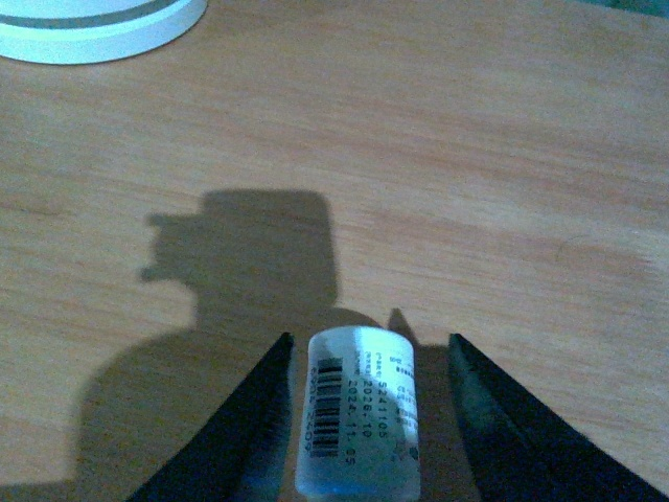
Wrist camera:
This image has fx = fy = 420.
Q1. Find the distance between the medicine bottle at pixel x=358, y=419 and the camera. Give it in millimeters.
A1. Estimated at 90 millimeters.

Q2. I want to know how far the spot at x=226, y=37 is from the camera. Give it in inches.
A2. Roughly 8.1 inches from the viewpoint.

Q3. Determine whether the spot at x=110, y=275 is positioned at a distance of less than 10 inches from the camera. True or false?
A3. true

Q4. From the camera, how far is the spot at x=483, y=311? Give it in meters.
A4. It's roughly 0.140 meters from the lens.

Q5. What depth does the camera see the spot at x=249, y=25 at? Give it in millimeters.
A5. It's about 214 millimeters away.

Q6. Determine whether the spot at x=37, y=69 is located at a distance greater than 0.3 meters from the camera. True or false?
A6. false

